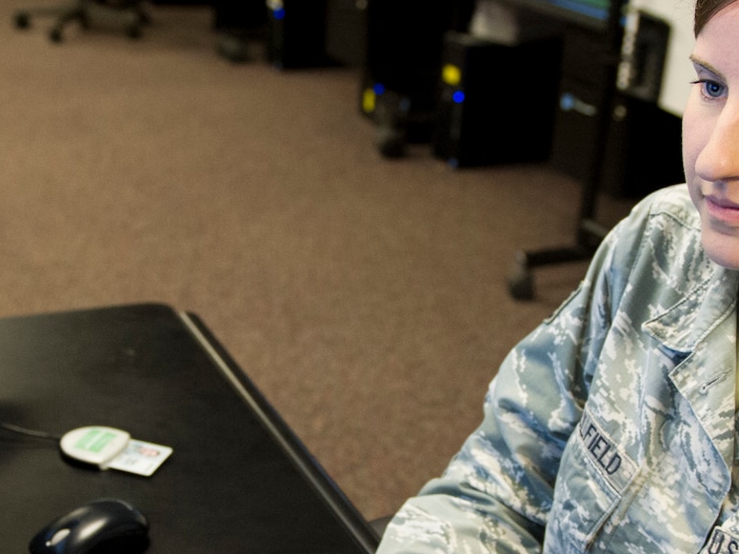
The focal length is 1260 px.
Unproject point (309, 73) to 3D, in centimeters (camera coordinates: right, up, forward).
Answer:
(-26, 87, 551)

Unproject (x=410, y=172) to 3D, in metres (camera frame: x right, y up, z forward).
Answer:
(0.14, 0.35, 4.28)

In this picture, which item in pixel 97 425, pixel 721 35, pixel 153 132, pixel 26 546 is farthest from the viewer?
pixel 153 132

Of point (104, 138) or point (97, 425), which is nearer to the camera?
point (97, 425)

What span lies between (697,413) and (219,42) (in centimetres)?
509

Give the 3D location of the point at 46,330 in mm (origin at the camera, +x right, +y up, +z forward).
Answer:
(-364, -61, 1402)

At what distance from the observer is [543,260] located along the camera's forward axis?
3314 mm

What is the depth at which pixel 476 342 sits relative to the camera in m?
3.04

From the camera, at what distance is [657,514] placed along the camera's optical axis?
37.0 inches

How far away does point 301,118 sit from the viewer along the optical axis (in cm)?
484

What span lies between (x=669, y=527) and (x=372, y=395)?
1847 millimetres

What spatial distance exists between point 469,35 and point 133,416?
3223mm

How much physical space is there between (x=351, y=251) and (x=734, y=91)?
2.74m

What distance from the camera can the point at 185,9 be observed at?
6734 millimetres

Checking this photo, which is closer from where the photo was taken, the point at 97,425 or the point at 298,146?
the point at 97,425

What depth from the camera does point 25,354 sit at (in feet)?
4.41

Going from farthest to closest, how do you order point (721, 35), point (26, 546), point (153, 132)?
point (153, 132) > point (26, 546) > point (721, 35)

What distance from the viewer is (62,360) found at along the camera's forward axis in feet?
4.38

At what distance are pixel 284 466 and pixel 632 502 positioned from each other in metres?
0.35

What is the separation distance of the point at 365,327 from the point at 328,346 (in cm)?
14

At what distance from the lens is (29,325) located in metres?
1.41

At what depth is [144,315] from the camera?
1465 mm

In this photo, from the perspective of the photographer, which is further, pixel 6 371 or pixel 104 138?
pixel 104 138
